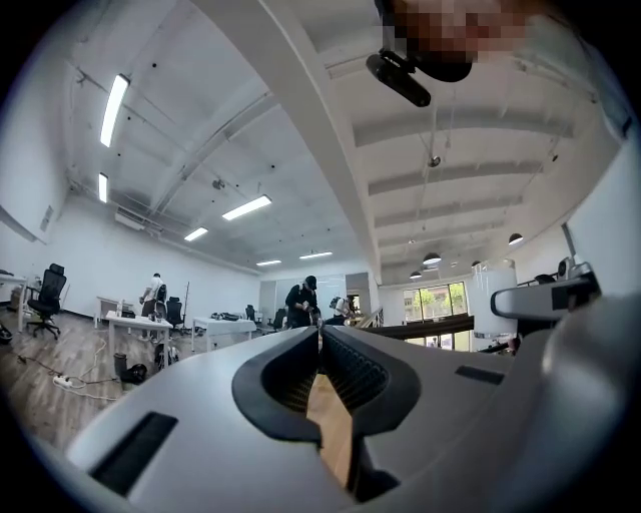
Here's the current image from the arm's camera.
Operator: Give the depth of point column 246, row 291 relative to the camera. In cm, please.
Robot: 652.5 cm
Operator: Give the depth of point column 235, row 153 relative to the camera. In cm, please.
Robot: 222.0 cm
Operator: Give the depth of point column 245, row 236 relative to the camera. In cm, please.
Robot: 535.9 cm
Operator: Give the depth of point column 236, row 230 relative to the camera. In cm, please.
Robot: 487.2 cm
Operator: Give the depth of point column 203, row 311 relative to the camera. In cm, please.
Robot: 473.3 cm
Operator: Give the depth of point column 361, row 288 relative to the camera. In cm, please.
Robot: 567.8 cm
